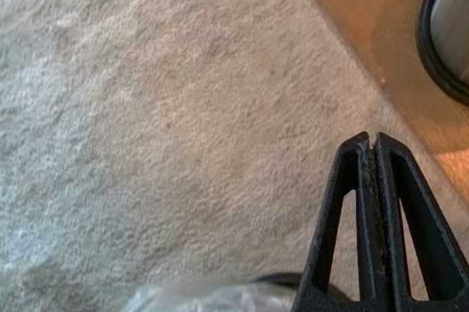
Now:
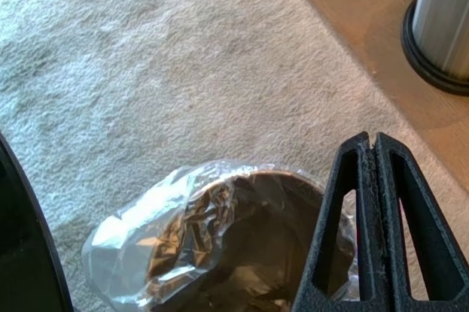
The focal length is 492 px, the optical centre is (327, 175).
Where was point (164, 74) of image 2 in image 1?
[135, 83]
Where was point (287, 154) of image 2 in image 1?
[282, 185]
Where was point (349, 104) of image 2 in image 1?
[353, 123]
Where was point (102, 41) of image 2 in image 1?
[60, 40]
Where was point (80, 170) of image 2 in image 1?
[47, 203]
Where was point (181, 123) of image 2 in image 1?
[159, 146]
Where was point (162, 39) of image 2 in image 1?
[130, 37]
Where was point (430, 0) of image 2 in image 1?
[455, 5]
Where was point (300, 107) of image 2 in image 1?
[296, 125]
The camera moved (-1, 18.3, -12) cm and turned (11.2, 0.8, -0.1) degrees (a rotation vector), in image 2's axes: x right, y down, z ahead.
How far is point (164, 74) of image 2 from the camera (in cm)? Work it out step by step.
In image 1: (135, 83)
Lens distortion: small
Without the rotation = (135, 83) rotated by (-11.2, -0.8, 0.1) degrees = (130, 180)
Shift in y = 180 - 74 = 106 px
Pixels from centre = 180 - 175 = 5 px
Depth = (focal length * move down - pixels from centre * move ahead) / shift = (492 * 18.3 - 5 * (-12)) / 106 = (9003.6 - (-60)) / 106 = 9063.6 / 106 = 85.5 cm
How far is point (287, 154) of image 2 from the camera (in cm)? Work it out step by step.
In image 1: (282, 185)
Lens distortion: small
Without the rotation = (282, 185) rotated by (-11.2, -0.8, 0.1) degrees = (274, 283)
Shift in y = 283 - 154 = 129 px
Pixels from centre = 283 - 175 = 108 px
Depth = (focal length * move down - pixels from centre * move ahead) / shift = (492 * 18.3 - 108 * (-12)) / 129 = (9003.6 - (-1296)) / 129 = 10299.6 / 129 = 79.8 cm
